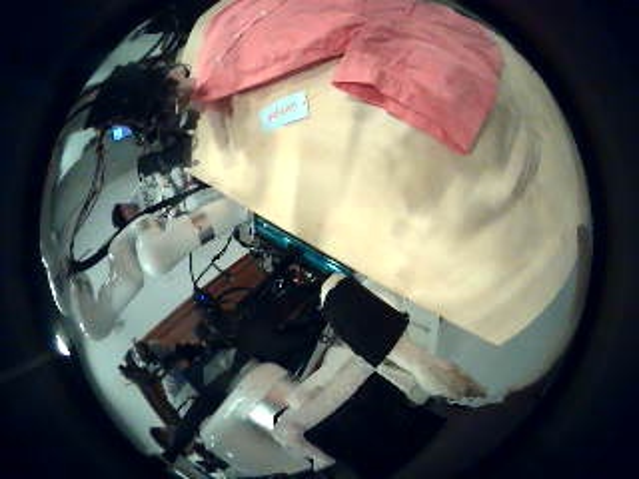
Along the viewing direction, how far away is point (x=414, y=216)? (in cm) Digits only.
16.5
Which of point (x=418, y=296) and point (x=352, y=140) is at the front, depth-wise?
point (x=352, y=140)
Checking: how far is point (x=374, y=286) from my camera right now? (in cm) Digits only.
26.1
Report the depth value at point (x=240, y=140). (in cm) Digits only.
25.2
